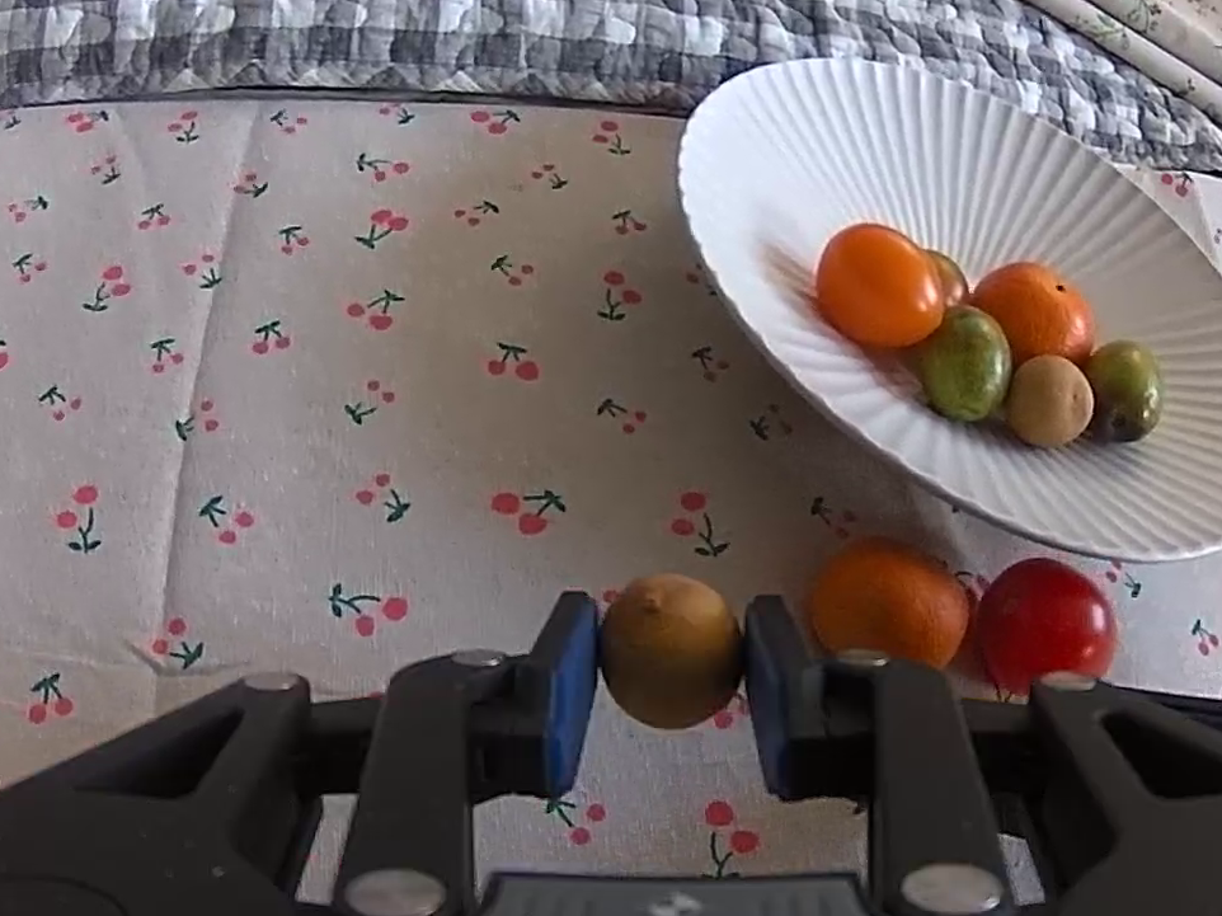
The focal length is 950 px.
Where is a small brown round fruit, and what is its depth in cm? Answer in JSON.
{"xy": [667, 637], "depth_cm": 13.8}
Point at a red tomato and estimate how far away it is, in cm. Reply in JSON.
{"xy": [1040, 619], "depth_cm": 21.2}
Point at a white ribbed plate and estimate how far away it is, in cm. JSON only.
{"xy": [800, 149], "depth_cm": 30.9}
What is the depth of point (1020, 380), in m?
0.256
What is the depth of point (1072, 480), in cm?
24.6
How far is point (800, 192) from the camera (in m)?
0.300
